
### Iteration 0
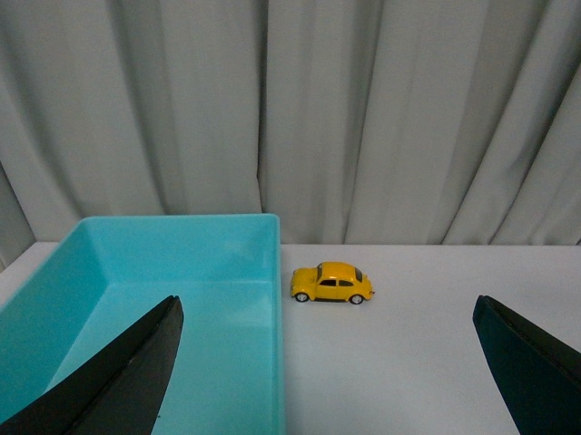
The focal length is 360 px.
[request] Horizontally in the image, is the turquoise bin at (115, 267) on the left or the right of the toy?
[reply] left

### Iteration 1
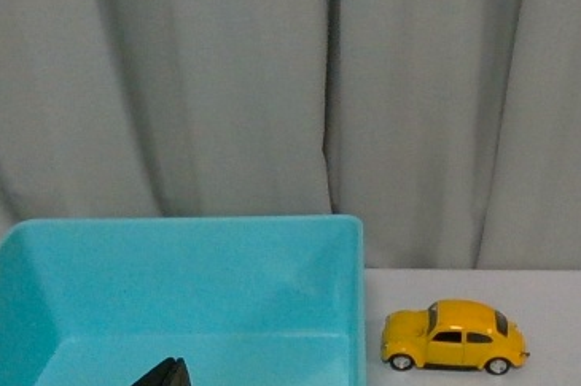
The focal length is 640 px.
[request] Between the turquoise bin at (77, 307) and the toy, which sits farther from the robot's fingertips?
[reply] the turquoise bin
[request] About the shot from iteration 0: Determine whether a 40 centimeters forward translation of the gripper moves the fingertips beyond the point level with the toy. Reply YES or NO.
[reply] YES
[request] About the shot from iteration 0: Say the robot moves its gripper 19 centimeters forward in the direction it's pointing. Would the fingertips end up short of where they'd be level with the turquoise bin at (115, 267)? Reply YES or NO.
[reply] YES
